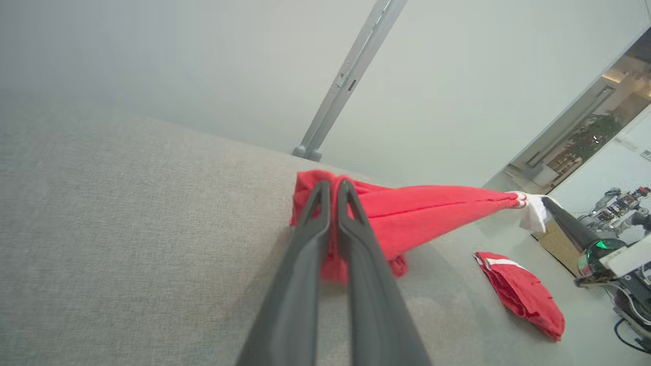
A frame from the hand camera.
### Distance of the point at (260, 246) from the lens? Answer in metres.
0.291m.

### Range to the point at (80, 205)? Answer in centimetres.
22.9cm.

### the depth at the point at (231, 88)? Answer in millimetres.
634mm.

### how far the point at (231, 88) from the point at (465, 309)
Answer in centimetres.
68.7cm.

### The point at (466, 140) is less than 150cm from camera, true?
Yep.

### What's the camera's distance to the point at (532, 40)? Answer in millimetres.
776mm.

